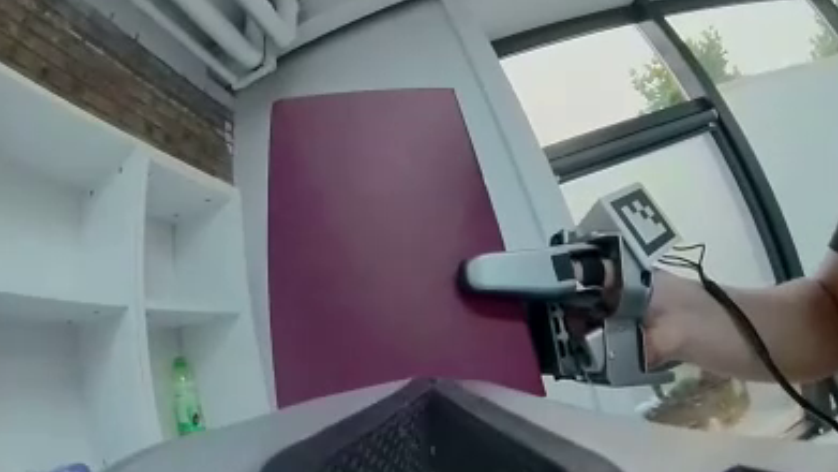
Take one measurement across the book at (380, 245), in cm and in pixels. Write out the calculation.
Real size ~ 15.8 cm
Endpoints: (268, 251), (501, 240)
Size in pixels = sqrt((501 - 268)**2 + (251 - 240)**2) = 233 px
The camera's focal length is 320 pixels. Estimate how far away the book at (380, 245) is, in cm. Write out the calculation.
Depth = focal length * real size / size in pixels = 320 * 15.8 / 233 = 21.7 cm
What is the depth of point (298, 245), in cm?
20.1
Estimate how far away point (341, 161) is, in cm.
23.7
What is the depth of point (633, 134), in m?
1.253
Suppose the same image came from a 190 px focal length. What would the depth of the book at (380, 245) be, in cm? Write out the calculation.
Depth = focal length * real size / size in pixels = 190 * 15.8 / 233 = 12.9 cm
